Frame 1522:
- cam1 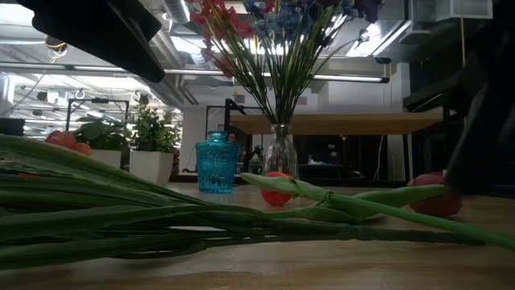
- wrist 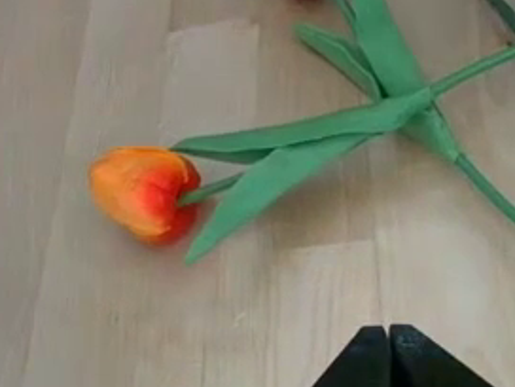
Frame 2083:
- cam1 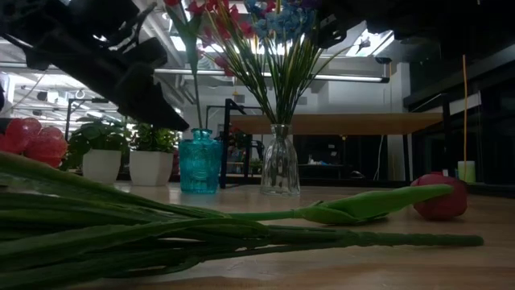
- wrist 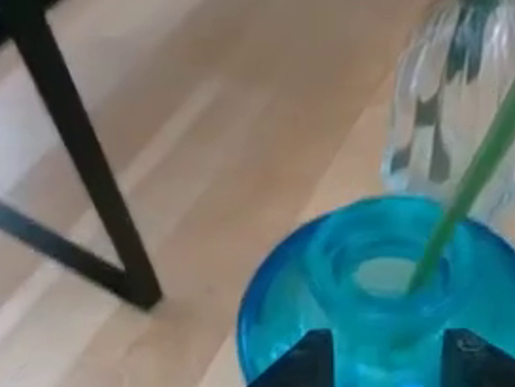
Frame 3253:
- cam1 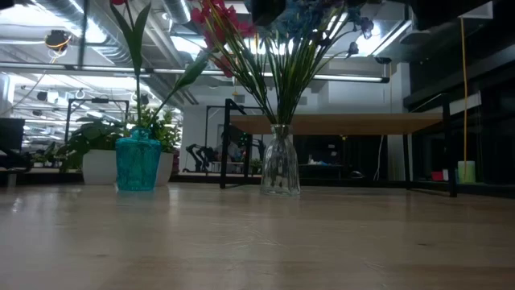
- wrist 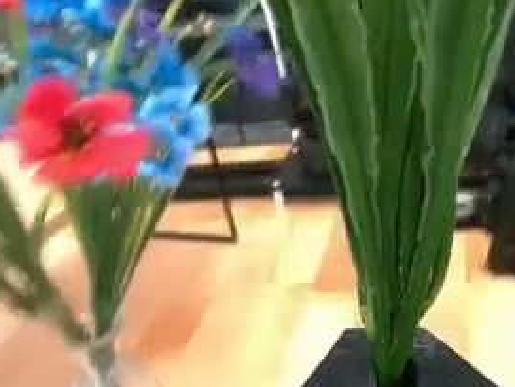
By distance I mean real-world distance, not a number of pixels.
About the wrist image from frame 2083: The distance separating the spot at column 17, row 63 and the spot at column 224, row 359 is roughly two hundred fifty-seven millimetres.
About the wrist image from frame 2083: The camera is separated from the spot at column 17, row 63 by three hundred ninety-four millimetres.
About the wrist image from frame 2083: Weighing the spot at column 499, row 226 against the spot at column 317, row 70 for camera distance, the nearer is the spot at column 499, row 226.
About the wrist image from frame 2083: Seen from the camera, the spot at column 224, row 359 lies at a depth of two hundred twenty-two millimetres.
